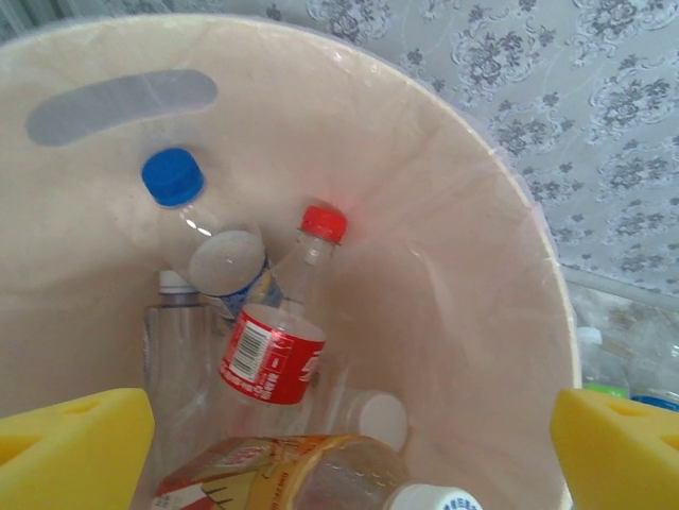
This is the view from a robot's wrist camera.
Q1. Swiping the blue cap at (173, 177) away from the gripper: right or left, from the camera's view? Answer in JSON.
A1. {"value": "left"}

Q2. If you pull the blue cap at (173, 177) toward the centre of the photo, on which side of it are you, right or left? Answer in JSON.
A2. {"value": "right"}

Q3. Suppose the red-labelled bottle at (277, 342) stays put and the white cap at (406, 494) gets nudged toward it. Seen from the camera, does the white cap at (406, 494) slide right or left? Answer in JSON.
A3. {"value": "left"}

Q4. Suppose a robot must pull the bin at (449, 291), not push it, so it lines up with the image centre. Which side of the bin at (449, 291) should the gripper hold, left or right? Answer in JSON.
A4. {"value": "left"}

